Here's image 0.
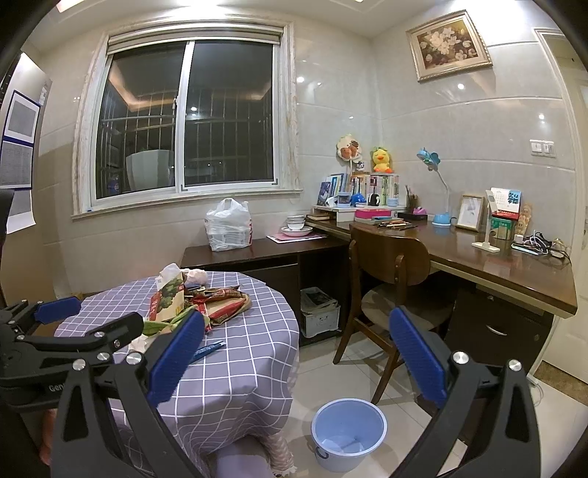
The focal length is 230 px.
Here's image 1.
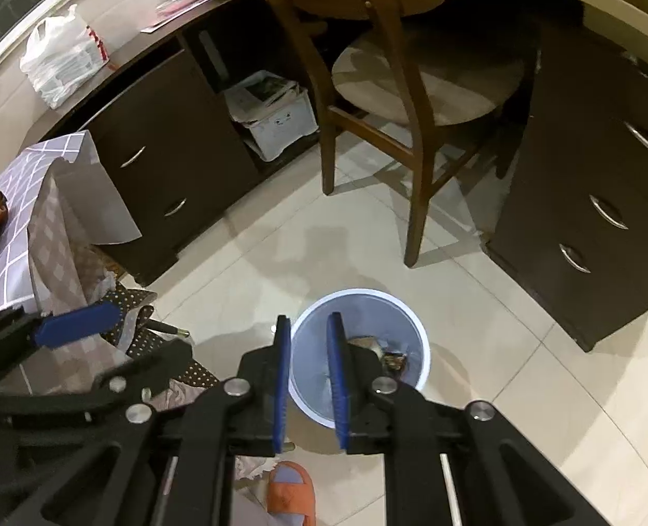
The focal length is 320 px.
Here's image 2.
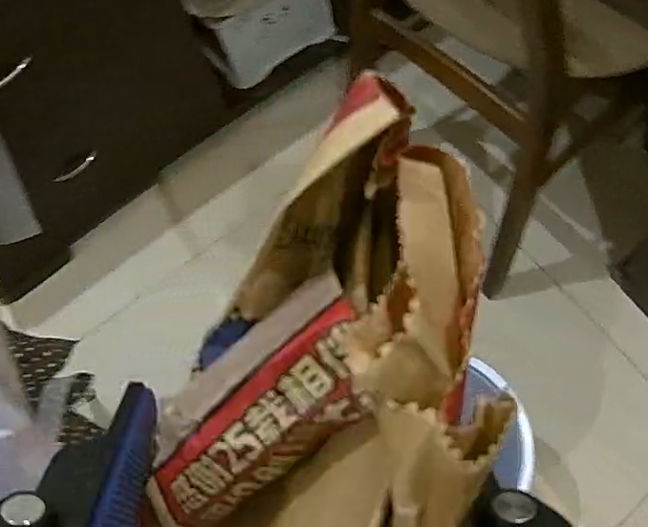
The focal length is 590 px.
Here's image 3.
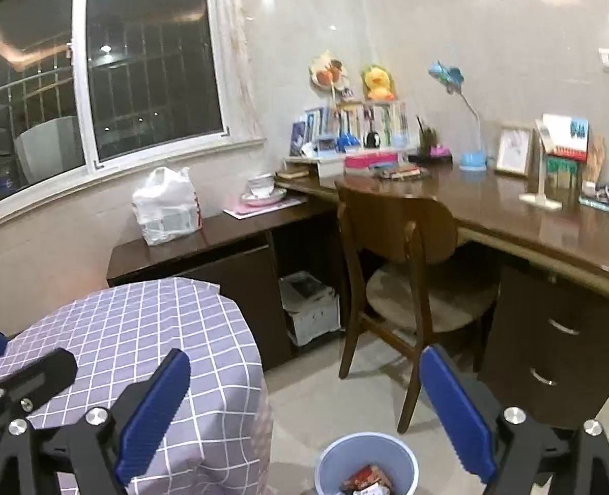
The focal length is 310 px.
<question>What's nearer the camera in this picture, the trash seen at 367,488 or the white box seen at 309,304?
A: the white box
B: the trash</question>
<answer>B</answer>
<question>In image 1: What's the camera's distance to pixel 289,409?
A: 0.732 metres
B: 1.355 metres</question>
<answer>A</answer>
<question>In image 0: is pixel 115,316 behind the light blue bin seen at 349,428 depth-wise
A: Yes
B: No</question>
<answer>B</answer>
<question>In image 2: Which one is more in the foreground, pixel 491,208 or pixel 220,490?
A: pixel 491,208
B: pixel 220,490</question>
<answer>B</answer>
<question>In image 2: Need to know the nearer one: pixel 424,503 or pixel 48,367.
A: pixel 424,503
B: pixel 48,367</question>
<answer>A</answer>
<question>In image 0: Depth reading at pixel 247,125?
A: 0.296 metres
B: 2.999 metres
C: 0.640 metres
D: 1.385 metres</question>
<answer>D</answer>
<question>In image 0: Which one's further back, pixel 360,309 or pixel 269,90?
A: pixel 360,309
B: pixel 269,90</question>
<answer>B</answer>
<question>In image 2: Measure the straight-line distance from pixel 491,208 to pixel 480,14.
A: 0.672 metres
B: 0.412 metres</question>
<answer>B</answer>
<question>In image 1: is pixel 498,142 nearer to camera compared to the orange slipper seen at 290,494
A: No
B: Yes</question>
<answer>A</answer>
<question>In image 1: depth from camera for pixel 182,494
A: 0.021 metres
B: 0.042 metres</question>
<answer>B</answer>
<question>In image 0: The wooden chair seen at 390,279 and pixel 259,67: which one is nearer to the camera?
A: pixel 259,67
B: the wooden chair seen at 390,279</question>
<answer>B</answer>
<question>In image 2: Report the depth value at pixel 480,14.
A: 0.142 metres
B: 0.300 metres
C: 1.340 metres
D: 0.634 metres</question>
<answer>D</answer>
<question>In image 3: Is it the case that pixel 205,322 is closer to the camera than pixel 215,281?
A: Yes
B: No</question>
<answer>A</answer>
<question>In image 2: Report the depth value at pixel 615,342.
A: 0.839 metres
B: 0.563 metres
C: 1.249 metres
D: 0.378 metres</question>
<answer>A</answer>
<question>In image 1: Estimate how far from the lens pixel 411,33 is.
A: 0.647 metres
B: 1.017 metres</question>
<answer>A</answer>
